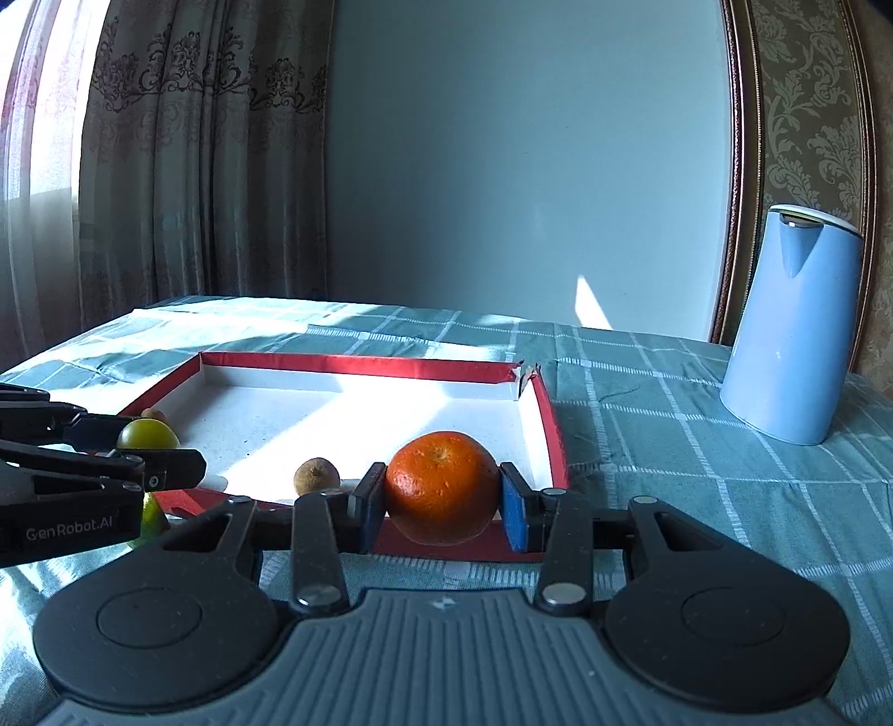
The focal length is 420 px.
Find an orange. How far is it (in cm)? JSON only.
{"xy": [441, 482], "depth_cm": 12.5}
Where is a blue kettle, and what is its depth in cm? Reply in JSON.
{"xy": [782, 384], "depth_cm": 31.3}
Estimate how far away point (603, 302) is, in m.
1.03
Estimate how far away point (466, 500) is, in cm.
12.3
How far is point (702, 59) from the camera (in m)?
0.67
